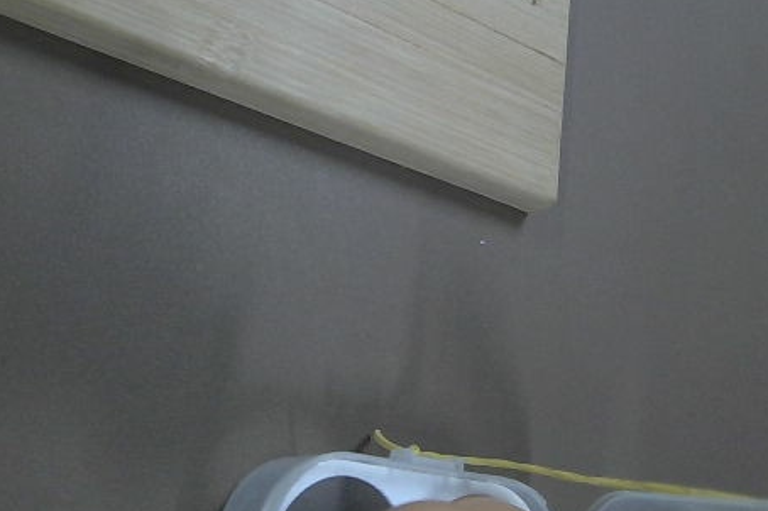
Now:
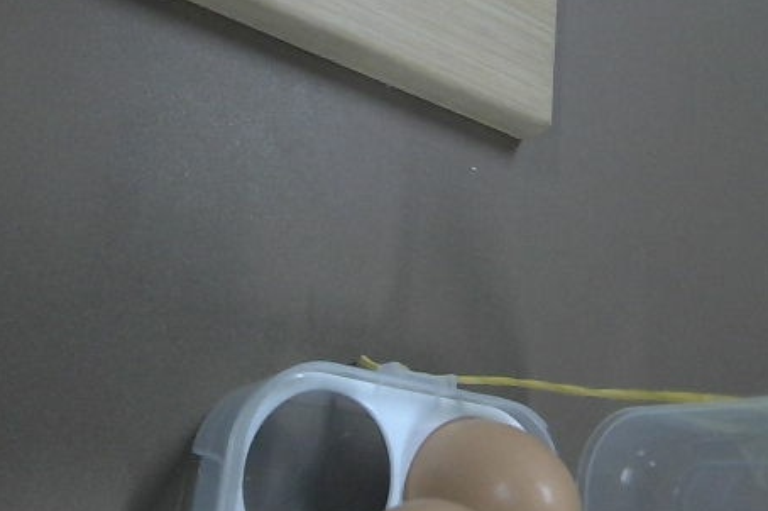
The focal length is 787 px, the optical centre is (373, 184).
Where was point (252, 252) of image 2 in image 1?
[276, 335]
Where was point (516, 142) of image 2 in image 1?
[524, 215]
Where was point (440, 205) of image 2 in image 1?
[450, 280]
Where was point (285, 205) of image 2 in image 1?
[306, 288]
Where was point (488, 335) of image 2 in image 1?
[493, 404]
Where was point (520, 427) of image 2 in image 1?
[521, 502]
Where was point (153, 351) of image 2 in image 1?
[185, 432]
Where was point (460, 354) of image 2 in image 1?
[467, 423]
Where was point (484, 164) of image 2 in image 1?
[492, 239]
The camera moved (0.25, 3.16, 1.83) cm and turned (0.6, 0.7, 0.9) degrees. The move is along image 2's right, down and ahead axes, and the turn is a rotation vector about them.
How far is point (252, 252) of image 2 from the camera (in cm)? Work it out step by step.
In image 1: (276, 335)
Lens distortion: small
Without the rotation = (276, 335) rotated by (-0.6, -0.7, -0.9) degrees = (268, 345)
Parallax in y = 345 − 252 = 93 px
Pixels from centre = 345 − 184 = 161 px
Depth = (focal length × move down − pixels from centre × move ahead) ÷ parallax = (787 × 3.16 − 161 × 1.83) ÷ 93 = (2486.92 − 294.63) ÷ 93 = 2192.29 ÷ 93 = 23.6 cm
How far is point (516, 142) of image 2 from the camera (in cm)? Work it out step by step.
In image 1: (524, 215)
Lens distortion: small
Without the rotation = (524, 215) rotated by (-0.6, -0.7, -0.9) degrees = (515, 221)
Parallax in y = 221 − 142 = 79 px
Pixels from centre = 221 − 184 = 37 px
Depth = (focal length × move down − pixels from centre × move ahead) ÷ parallax = (787 × 3.16 − 37 × 1.83) ÷ 79 = (2486.92 − 67.71) ÷ 79 = 2419.21 ÷ 79 = 30.6 cm
